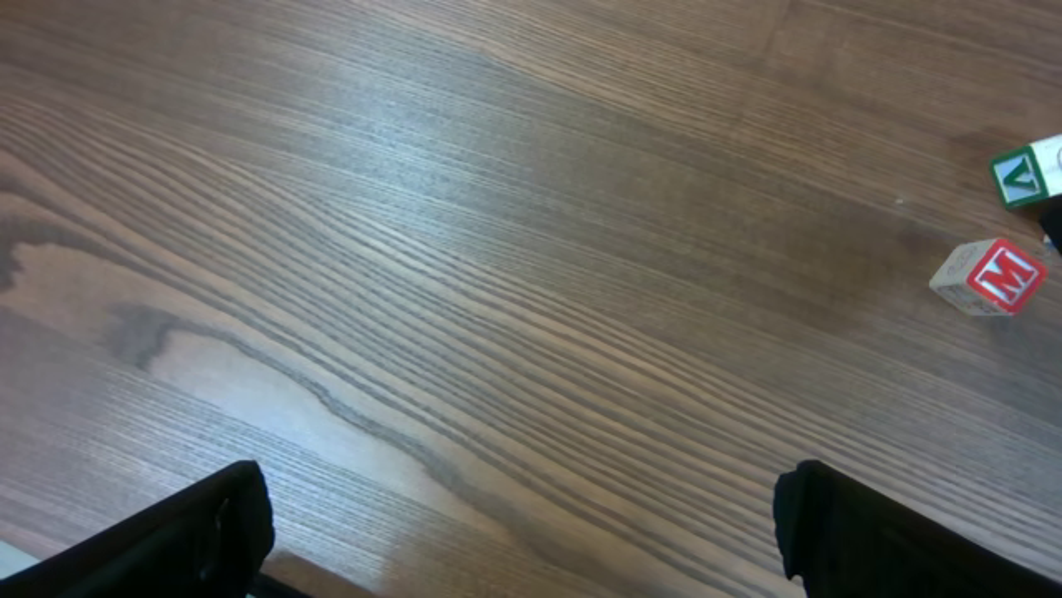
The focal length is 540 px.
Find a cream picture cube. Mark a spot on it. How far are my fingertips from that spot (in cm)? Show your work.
Where the fingertips would meet: at (528, 491), depth ≈ 9.5 cm
Cream picture cube: at (989, 276), depth ≈ 27.5 cm
Ahead = object depth - fingertip depth = 27.5 - 9.5 = 18.0 cm
Right of the fingertips ≈ 23.7 cm
Down from the fingertips ≈ -4.6 cm
Distance = sqrt(ahead^2 + right^2 + down^2) = sqrt(18.0^2 + 23.7^2 + (-4.6)^2) = 30.1 cm
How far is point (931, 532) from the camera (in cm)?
6.7
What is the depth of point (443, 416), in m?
0.33
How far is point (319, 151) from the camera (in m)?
0.35
